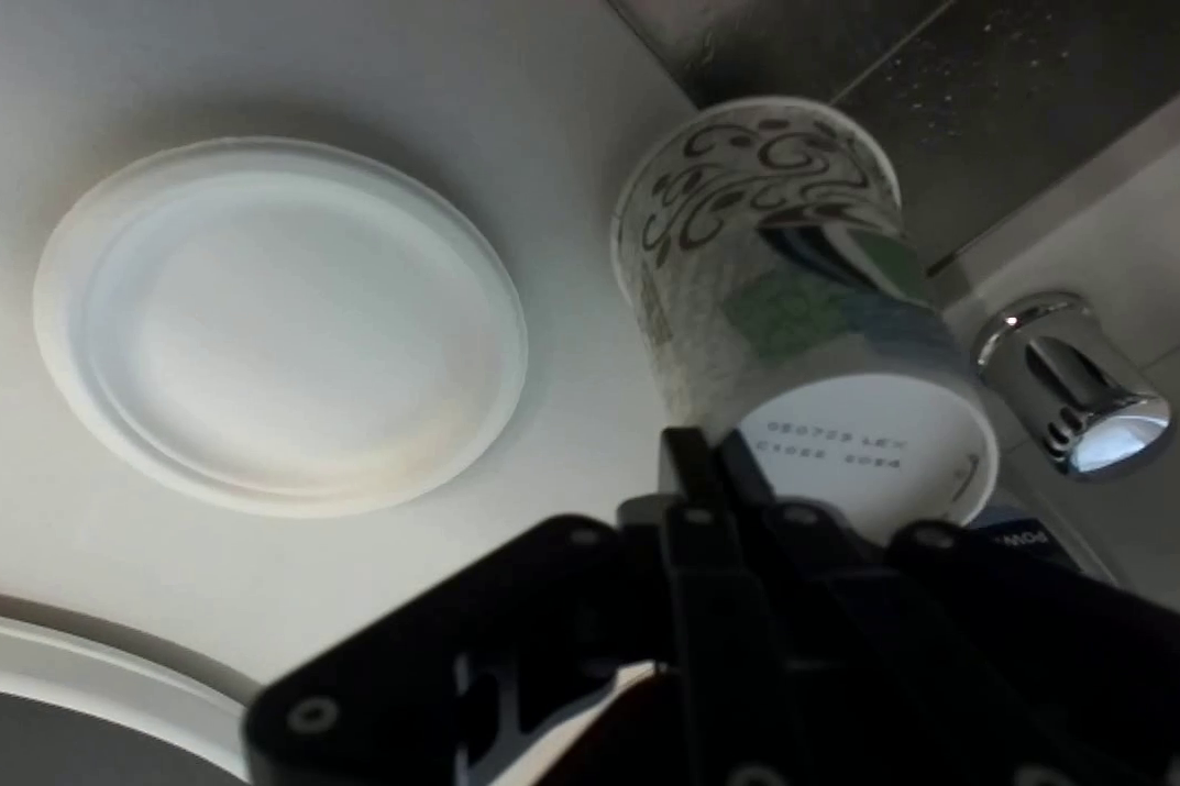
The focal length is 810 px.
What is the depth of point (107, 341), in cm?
26.4
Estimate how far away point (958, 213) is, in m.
0.282
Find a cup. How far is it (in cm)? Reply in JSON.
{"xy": [808, 361], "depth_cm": 16.0}
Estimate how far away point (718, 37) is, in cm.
22.8
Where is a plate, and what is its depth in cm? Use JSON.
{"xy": [280, 331], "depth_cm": 26.9}
